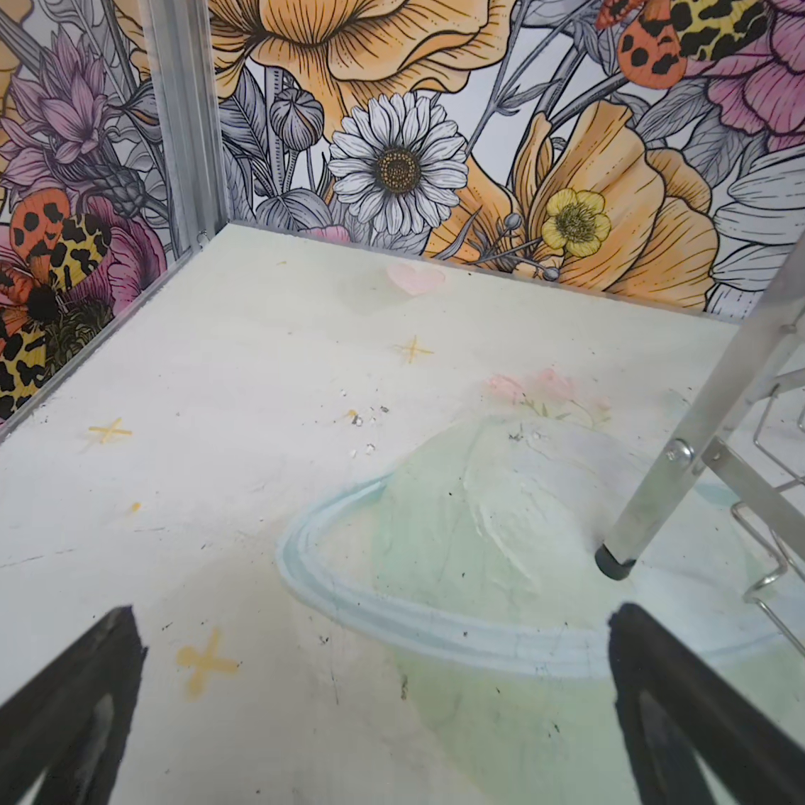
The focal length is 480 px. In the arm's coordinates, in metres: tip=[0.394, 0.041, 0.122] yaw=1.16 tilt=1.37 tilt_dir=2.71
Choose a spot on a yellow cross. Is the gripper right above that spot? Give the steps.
Yellow cross: at (198, 661)
Spot straight below the gripper: (346, 798)
Offset right in the image: about -0.060 m
Offset up in the image: about 0.038 m
Image right, in the arm's axes = (cos(yaw), sin(yaw)) = (cos(1.16), sin(1.16)) = (0.399, 0.917)
Image up, in the arm's axes = (-sin(yaw), cos(yaw)) = (-0.917, 0.399)
Move = offset right * image right + offset up * image up = -0.060 * (0.399, 0.917) + 0.038 * (-0.917, 0.399) = (-0.059, -0.040) m
New position = tip + move = (0.394, 0.041) + (-0.059, -0.040) = (0.335, 0.001) m
Length of the move = sqrt((-0.059)^2 + (-0.040)^2) = 0.071 m
Lined up (within 0.02 m)? 0.071 >= 0.02, so no
